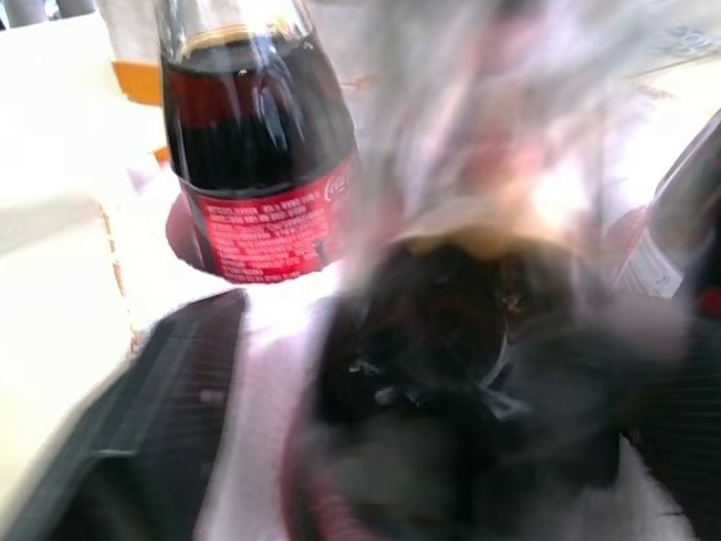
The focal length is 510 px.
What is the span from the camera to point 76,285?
0.249m

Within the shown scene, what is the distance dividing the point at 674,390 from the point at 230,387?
2.69 inches

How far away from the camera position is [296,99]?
10.6 cm

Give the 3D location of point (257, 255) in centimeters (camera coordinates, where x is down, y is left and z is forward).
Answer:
(-0.3, 2.3, 11.3)

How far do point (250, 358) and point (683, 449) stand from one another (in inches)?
2.72

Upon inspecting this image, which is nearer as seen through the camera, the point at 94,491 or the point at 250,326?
the point at 94,491

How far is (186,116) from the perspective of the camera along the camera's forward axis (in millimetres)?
108

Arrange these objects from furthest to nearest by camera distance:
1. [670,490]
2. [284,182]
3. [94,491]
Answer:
[284,182] > [670,490] > [94,491]

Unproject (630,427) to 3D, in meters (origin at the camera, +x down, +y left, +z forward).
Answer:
(0.025, -0.043, 0.080)

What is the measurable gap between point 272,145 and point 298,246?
0.87 inches

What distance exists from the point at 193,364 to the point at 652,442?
70 millimetres

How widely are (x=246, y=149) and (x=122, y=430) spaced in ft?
0.214

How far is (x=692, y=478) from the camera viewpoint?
2.80 inches

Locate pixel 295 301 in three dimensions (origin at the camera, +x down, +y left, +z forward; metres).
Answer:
(0.006, 0.013, 0.104)

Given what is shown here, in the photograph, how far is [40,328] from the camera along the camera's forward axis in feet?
0.752

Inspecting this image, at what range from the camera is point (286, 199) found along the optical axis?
112 millimetres

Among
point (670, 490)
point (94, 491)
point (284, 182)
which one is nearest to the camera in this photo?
point (94, 491)

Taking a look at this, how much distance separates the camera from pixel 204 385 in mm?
73

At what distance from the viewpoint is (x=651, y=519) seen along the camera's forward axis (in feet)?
0.253

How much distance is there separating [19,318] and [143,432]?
22.6 centimetres

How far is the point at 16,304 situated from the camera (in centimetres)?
24.3

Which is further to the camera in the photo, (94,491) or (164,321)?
(164,321)
